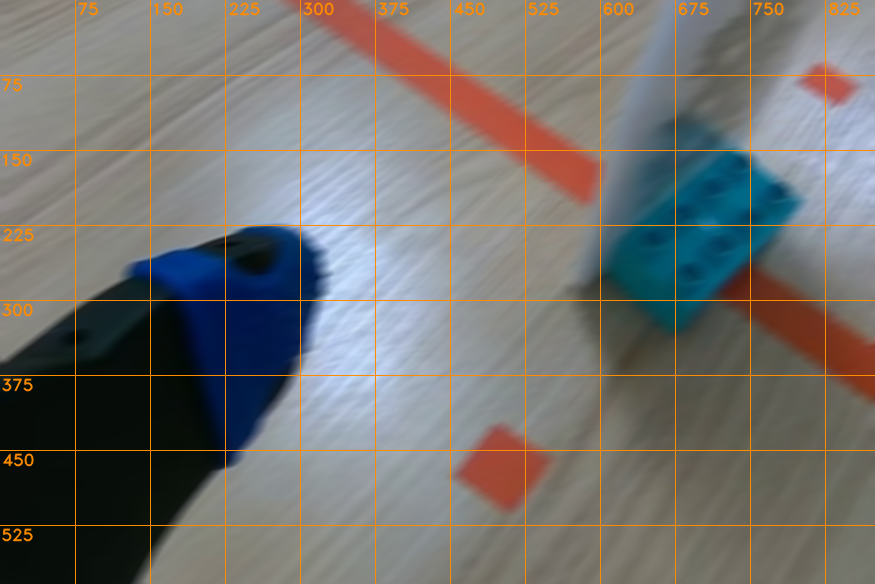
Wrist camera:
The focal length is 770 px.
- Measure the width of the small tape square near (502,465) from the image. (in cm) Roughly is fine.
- 2 centimeters
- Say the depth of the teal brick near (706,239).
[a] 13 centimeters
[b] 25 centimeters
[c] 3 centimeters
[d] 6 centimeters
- b
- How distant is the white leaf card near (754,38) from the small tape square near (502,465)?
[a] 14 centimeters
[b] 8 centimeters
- a
